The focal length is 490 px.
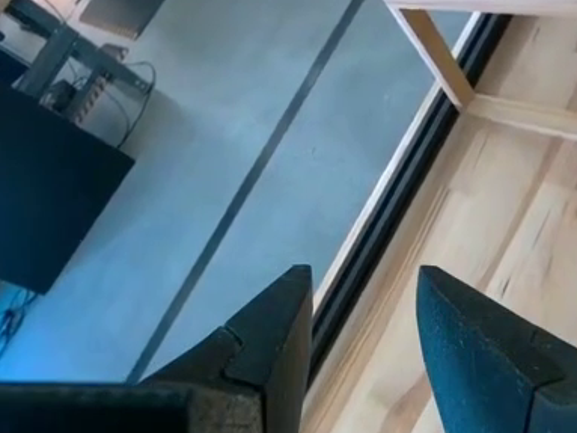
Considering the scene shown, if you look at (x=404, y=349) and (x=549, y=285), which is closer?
(x=549, y=285)

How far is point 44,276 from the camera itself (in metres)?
2.641

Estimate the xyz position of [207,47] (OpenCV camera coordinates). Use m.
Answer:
(-0.451, -0.944, 2.740)

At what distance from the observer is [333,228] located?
5.270 ft

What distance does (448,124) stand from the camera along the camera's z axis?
42.8 centimetres

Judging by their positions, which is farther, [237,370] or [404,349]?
[404,349]

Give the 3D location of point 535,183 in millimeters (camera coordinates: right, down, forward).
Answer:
(190, -25, 361)

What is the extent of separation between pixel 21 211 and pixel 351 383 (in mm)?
2486

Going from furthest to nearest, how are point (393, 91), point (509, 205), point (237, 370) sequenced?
point (393, 91) → point (509, 205) → point (237, 370)

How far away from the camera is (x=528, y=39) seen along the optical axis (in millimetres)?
416

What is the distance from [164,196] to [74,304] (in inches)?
27.55

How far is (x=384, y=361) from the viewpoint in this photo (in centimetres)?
38.3

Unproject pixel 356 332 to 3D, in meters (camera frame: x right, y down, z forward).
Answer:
(0.057, 0.097, 0.409)

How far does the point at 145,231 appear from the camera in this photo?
2339 mm

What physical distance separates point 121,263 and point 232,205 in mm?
707

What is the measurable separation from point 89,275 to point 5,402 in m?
2.636

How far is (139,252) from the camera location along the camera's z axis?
2.285 m

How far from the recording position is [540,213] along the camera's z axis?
1.150ft

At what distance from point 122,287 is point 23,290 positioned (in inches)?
38.18

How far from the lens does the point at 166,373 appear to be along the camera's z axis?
0.206 feet

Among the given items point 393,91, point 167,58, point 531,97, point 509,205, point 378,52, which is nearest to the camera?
point 509,205

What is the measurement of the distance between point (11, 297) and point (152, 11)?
6.886ft

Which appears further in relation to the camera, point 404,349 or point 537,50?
point 537,50
